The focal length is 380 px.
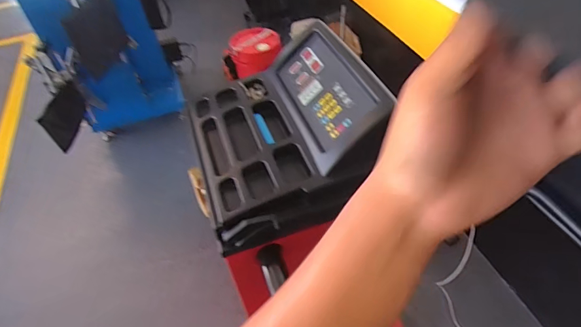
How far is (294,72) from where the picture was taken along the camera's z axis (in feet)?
3.801

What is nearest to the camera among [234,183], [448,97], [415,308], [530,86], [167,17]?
[448,97]

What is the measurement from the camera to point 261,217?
93.2cm

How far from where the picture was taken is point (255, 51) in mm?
2069

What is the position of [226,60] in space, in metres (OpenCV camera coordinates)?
(-0.395, -0.638, 2.361)

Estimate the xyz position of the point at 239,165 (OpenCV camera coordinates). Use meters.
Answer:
(-0.131, 0.006, 0.986)

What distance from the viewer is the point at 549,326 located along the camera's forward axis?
136.5cm

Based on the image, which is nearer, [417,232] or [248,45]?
[417,232]

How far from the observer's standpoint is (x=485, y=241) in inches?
59.37

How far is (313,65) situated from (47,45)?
1280 mm

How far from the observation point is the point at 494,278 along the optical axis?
1.502 meters

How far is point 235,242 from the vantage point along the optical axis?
92.5 centimetres

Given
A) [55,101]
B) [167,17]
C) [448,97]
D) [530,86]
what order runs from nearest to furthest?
[448,97] < [530,86] < [55,101] < [167,17]

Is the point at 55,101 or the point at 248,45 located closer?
the point at 55,101

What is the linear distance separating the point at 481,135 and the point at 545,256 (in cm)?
140.3

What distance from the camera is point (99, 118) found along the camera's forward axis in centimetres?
197.9

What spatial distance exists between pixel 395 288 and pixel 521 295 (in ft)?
4.935

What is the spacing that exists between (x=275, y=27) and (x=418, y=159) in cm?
266.4

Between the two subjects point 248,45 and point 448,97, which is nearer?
point 448,97

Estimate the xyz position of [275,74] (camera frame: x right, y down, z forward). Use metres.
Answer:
(-0.048, -0.280, 1.198)

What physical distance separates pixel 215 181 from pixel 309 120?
301mm

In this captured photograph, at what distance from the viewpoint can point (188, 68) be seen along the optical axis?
260.3cm

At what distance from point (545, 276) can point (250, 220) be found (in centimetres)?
111.3
